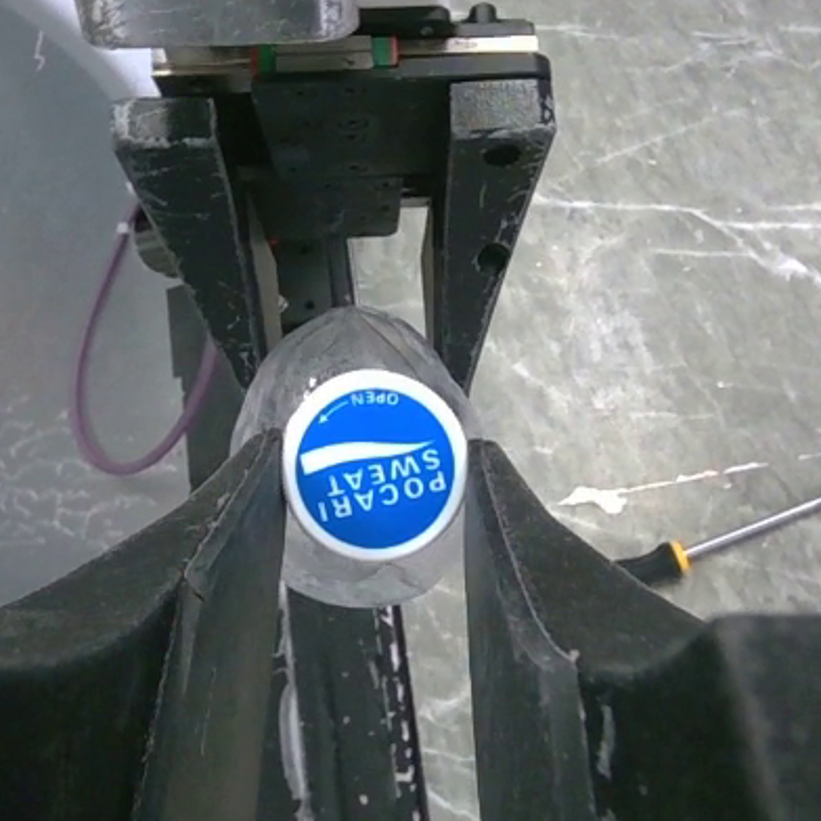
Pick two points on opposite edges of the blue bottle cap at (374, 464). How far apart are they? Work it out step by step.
True size: about 2.9 cm
Edge pixels: (374, 369), (374, 560)
Size in pixels = 560 - 369 = 191 px
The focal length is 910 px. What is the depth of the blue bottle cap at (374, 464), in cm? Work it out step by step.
Depth = focal length * true size / size in pixels = 910 * 2.9 / 191 = 13.8 cm
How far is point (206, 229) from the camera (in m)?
0.200
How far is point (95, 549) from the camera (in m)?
0.570
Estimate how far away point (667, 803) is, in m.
0.044
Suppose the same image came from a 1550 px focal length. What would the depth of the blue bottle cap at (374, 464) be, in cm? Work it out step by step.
Depth = focal length * true size / size in pixels = 1550 * 2.9 / 191 = 23.5 cm
